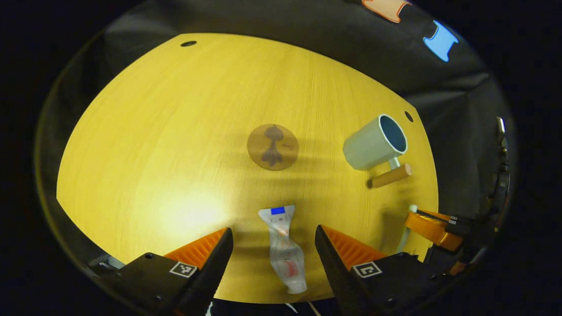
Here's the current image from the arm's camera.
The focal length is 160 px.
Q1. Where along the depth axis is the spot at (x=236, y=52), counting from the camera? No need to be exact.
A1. Maybe 35 cm.

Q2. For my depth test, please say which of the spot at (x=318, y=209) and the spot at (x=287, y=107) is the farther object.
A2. The spot at (x=287, y=107), I'd say.

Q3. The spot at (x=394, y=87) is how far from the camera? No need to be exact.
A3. Roughly 51 cm.

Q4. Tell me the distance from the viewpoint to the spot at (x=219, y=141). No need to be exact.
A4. 23 cm or so.

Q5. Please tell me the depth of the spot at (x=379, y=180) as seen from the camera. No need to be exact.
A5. I'd say 23 cm.

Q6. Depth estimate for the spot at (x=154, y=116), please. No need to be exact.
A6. 21 cm or so.

